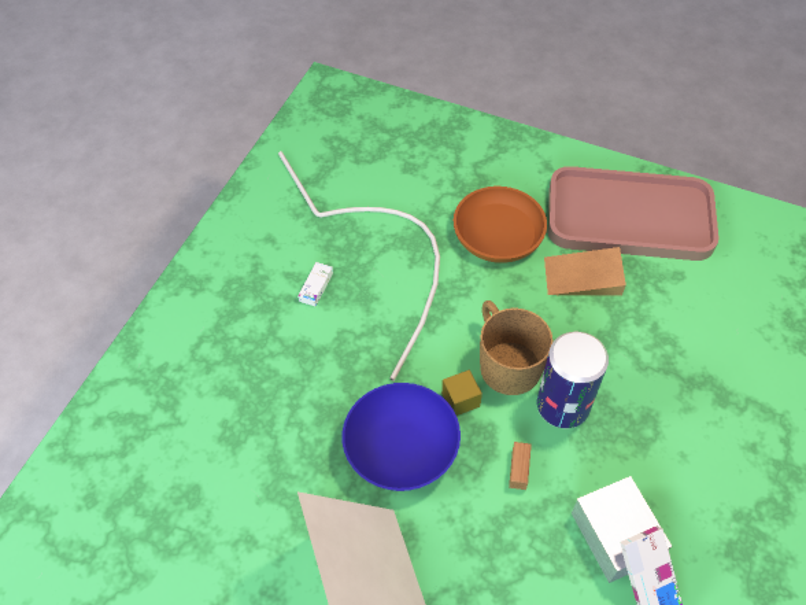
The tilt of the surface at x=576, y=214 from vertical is 90 degrees.
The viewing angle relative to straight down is 34 degrees.
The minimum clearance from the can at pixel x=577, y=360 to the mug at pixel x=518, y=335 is 0.5 centimeters.
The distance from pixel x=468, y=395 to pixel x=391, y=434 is 10.3 centimeters.
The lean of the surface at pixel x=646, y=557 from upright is 49 degrees.
